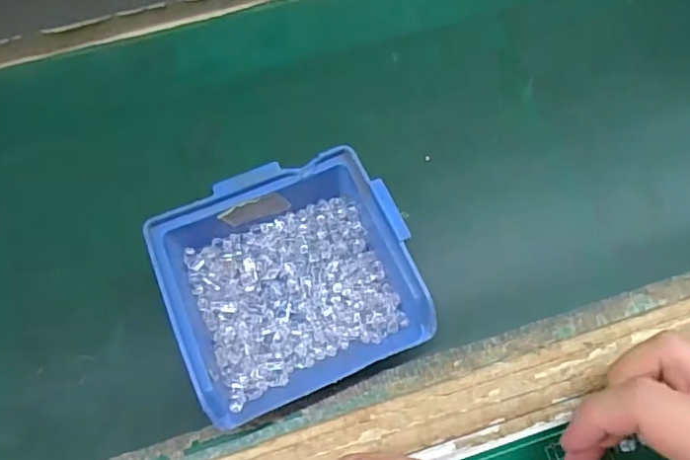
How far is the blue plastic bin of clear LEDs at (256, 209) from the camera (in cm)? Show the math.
Edge pixels: (173, 330), (406, 225)
Real size ≈ 11.8 cm
Apparent size = √((406 − 173)² + (330 − 225)²) = 256 px
Focal length ≈ 580 px
Depth = focal length × real size ÷ apparent size = 580 × 11.8 ÷ 256 = 26.7 cm
